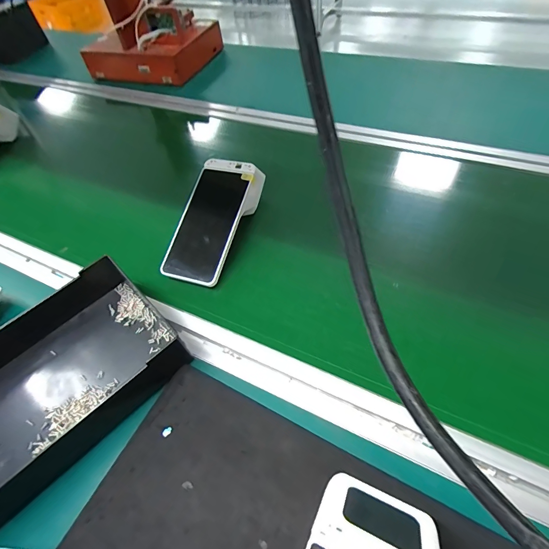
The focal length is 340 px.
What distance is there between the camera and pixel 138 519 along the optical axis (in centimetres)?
28.4

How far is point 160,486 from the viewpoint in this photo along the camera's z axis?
298mm

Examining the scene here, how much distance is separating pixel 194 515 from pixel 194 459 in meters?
0.042

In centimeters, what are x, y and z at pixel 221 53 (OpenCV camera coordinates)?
(-13.9, -58.0, 88.3)

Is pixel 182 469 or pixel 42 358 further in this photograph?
pixel 42 358

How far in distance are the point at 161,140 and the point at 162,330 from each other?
0.744 metres

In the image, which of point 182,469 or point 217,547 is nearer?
point 217,547

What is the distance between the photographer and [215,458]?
0.306 metres

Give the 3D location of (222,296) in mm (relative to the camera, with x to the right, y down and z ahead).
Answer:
(-66, 28, 427)

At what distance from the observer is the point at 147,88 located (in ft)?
2.611

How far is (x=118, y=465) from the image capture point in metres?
0.312

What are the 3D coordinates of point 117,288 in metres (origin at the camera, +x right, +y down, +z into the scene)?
(-0.200, 0.018, 0.431)

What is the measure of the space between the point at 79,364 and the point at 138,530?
18.6 centimetres

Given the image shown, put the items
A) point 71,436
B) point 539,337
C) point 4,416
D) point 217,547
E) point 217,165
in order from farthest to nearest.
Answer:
point 539,337 → point 217,165 → point 4,416 → point 71,436 → point 217,547

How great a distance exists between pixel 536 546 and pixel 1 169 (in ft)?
3.079

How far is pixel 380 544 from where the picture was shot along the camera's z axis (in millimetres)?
209

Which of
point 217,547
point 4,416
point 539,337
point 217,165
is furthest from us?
point 539,337

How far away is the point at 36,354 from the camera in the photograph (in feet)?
1.299

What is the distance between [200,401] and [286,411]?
0.087 meters

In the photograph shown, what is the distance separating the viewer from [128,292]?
0.425 m

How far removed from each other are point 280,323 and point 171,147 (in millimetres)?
770

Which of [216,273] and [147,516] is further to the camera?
[216,273]

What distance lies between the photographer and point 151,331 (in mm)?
389
